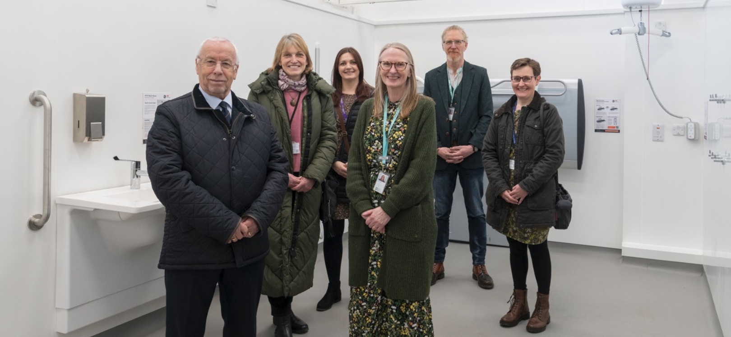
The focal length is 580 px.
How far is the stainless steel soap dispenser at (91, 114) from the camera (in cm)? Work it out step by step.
Edge pixels: (87, 91), (87, 142)
True span ≈ 22.9 cm
Apparent span = 142 - 91 = 51 px
Distance from the camera = focal length × true span / apparent span = 580 × 22.9 / 51 = 260.4 cm
